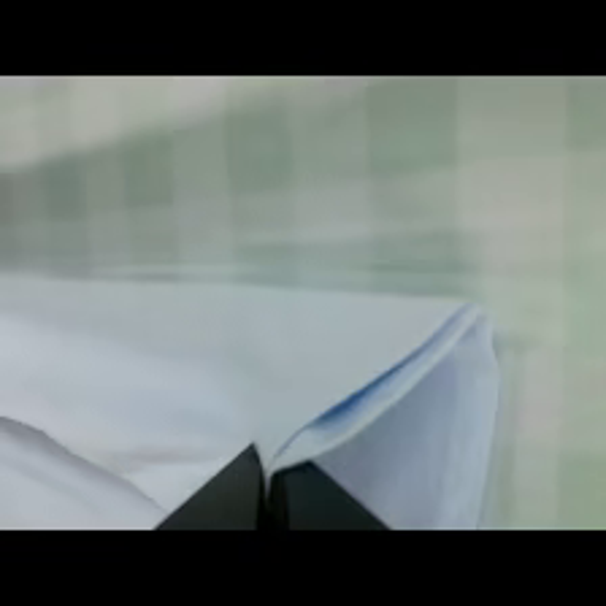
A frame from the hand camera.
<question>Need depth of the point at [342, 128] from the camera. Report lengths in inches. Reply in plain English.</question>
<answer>From the viewpoint of this photo, the point at [342, 128] is 10.7 in away.</answer>
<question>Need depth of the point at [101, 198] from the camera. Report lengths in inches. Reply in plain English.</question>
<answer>From the viewpoint of this photo, the point at [101, 198] is 14.6 in away.</answer>
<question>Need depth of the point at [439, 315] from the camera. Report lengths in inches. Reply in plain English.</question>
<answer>From the viewpoint of this photo, the point at [439, 315] is 10.2 in away.</answer>
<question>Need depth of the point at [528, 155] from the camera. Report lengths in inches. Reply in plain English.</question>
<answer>From the viewpoint of this photo, the point at [528, 155] is 8.9 in away.</answer>
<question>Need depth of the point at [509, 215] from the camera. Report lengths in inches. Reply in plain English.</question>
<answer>From the viewpoint of this photo, the point at [509, 215] is 9.2 in away.</answer>
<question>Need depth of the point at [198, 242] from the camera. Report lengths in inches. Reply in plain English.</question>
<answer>From the viewpoint of this photo, the point at [198, 242] is 13.0 in away.</answer>
